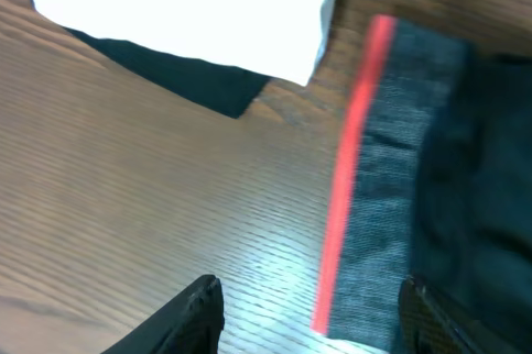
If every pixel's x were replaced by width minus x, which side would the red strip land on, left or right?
left
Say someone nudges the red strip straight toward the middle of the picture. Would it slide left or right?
left
